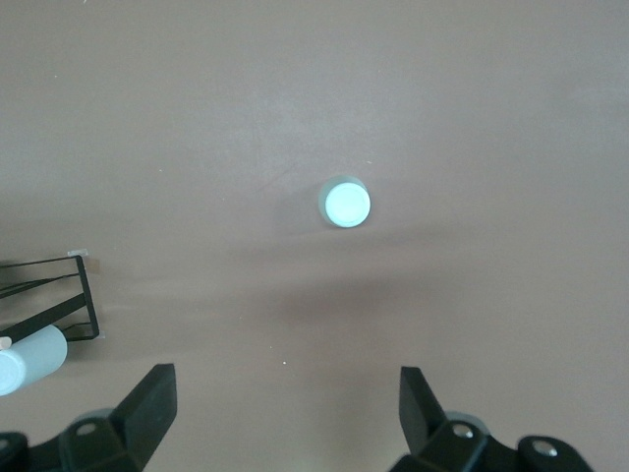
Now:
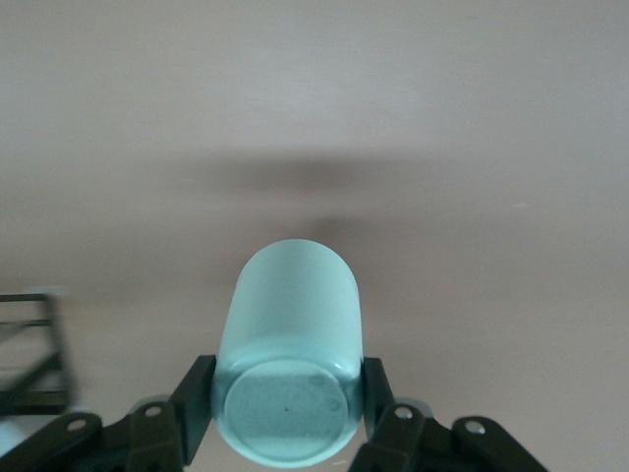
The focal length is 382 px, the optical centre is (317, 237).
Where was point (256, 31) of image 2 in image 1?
[188, 80]
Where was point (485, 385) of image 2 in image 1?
[371, 290]
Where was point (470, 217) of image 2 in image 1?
[334, 173]
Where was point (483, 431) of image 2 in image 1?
on the gripper
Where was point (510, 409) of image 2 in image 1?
[393, 306]
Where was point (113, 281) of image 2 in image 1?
[117, 241]
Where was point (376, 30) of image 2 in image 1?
[257, 71]
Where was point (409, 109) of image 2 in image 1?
[284, 112]
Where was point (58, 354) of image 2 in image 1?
[84, 297]
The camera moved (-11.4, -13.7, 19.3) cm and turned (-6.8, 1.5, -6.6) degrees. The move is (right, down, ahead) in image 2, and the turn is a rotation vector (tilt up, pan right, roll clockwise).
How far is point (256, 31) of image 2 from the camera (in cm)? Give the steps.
Same point in image 1: (188, 80)
Lens distortion: small
Without the rotation = (188, 80) rotated by (6.8, -1.5, 6.6) degrees = (191, 7)
Shift in x = 191 - 256 = -65 px
Pixels from centre = 191 - 317 = -126 px
Depth = (focal length * move right - pixels from centre * move ahead) / shift = (382 * (-11.4) - (-126) * 19.3) / (-65) = (-4354.8 - (-2431.8)) / (-65) = -1923 / (-65) = 29.6 cm
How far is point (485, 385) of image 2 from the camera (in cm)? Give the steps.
Same point in image 1: (371, 290)
Lens distortion: small
Without the rotation = (371, 290) rotated by (6.8, -1.5, 6.6) degrees = (357, 250)
Shift in y = 250 - 385 = -135 px
Pixels from centre = 250 - 237 = 13 px
Depth = (focal length * move down - pixels from centre * move ahead) / shift = (382 * (-13.7) - 13 * 19.3) / (-135) = (-5233.4 - 250.9) / (-135) = -5484.3 / (-135) = 40.6 cm
